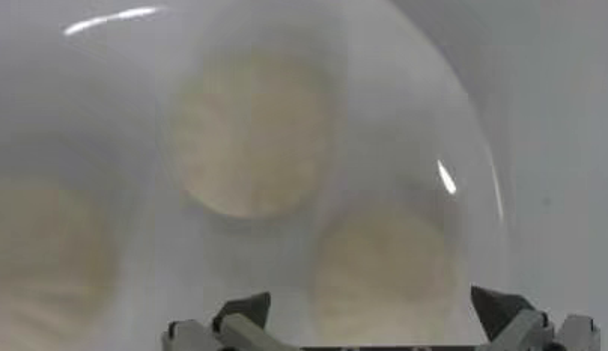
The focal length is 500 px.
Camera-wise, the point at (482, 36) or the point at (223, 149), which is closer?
The point at (223, 149).
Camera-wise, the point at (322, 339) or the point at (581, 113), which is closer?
The point at (322, 339).
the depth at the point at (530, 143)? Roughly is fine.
Roughly 0.31 metres.
